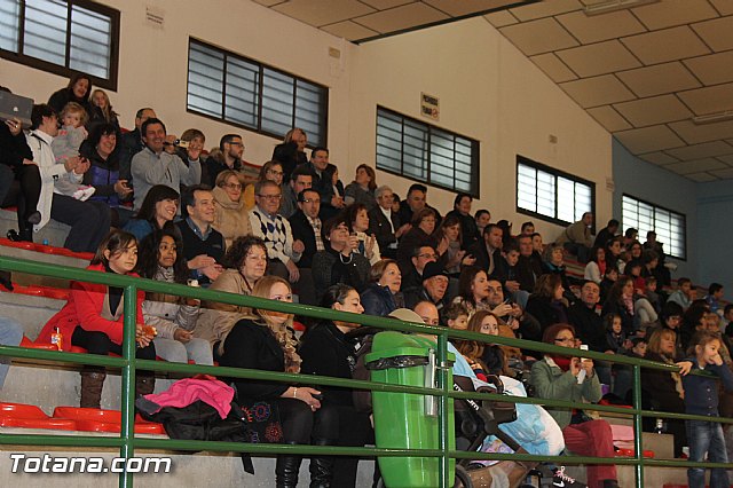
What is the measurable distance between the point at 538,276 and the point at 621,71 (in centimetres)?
474

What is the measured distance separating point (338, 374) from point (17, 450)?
70.4 inches

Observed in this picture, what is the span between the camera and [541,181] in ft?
60.0

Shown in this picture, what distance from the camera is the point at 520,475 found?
6.13 m

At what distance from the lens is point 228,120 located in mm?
12961

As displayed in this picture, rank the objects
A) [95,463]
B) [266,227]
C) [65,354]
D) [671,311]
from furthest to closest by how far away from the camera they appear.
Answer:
[671,311] > [266,227] > [95,463] > [65,354]

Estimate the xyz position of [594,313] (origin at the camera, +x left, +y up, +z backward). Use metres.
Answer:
(-2.63, -0.80, -13.26)

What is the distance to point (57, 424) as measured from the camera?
5129 millimetres

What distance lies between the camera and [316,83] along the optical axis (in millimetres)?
14125

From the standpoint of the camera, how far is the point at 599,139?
19.7 metres

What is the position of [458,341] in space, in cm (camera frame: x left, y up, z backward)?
(-61, -65, -761)

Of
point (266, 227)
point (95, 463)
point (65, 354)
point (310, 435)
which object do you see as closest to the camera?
point (65, 354)

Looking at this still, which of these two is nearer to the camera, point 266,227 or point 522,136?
point 266,227

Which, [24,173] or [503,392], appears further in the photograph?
[24,173]

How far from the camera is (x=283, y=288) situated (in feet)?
19.9

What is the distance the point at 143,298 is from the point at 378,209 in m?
5.62

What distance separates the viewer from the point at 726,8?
15281mm

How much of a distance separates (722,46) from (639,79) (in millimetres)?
1544

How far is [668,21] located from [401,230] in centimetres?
558

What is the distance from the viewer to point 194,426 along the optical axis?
207 inches

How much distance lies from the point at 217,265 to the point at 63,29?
4134mm

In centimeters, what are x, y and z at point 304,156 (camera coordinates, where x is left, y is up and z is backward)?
(66, 93, -1219)

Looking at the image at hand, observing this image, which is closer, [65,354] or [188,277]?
[65,354]
